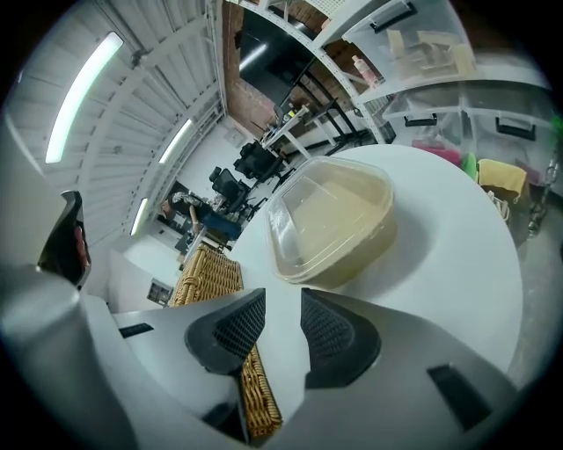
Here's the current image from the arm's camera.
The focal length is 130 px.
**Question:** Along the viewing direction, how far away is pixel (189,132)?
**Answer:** Measured from the camera, pixel (189,132) is 2.88 metres away.

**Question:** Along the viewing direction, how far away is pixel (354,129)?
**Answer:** Measured from the camera, pixel (354,129) is 1.18 metres away.

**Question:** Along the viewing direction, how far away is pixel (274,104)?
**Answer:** Measured from the camera, pixel (274,104) is 2.01 metres away.

